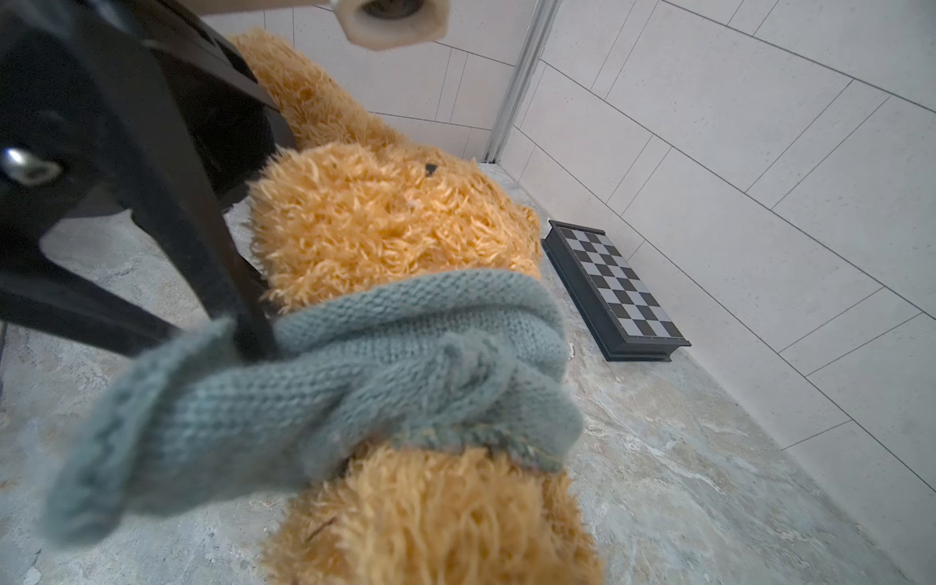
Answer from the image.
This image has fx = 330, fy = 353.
Input: From the camera's view, to reach the teddy bear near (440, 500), which way must the chessboard near (632, 327) travel horizontally?
(1) right
(2) left
Output: (2) left
Input: To get to the chessboard near (632, 327), which way along the depth axis does the teddy bear move, closer to the camera or farther from it?
(1) closer
(2) farther
Output: (2) farther
Input: Ignoring horizontal offset, is the teddy bear down or up from the chessboard near (632, 327) in the frame?
(1) down
(2) up
Output: (1) down
